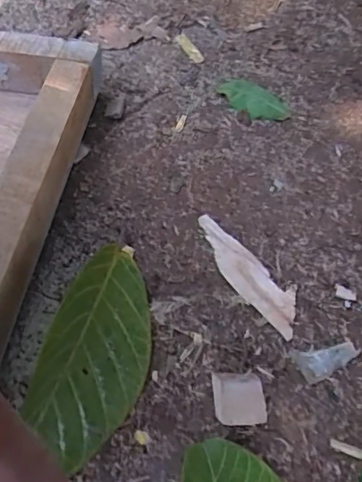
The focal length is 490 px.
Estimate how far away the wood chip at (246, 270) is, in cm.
45.2
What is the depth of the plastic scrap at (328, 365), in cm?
41.0
